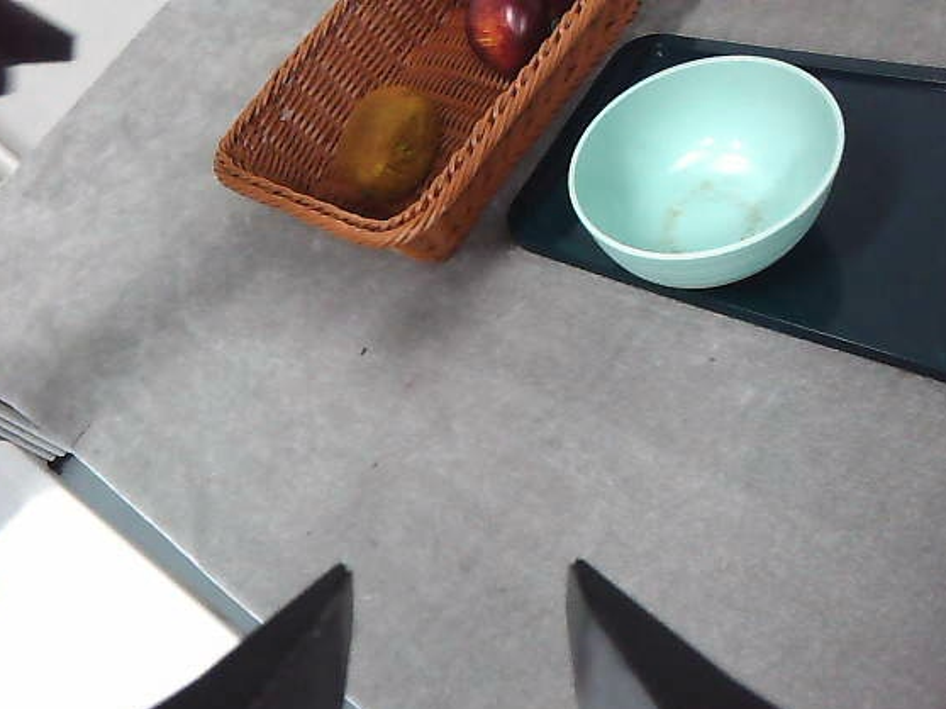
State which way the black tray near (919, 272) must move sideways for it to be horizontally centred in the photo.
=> Left.
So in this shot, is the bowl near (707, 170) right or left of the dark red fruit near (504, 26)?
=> Right.
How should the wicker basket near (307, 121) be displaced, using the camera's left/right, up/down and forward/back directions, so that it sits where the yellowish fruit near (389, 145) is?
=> Right 6.2 centimetres, down 4.1 centimetres and back 7.4 centimetres.
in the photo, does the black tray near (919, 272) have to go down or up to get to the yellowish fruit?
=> Up.
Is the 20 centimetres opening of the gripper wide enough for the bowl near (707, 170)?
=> Yes.
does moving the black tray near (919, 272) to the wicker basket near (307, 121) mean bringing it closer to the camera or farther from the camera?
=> Farther.
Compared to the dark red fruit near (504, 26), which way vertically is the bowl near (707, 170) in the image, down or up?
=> Down.
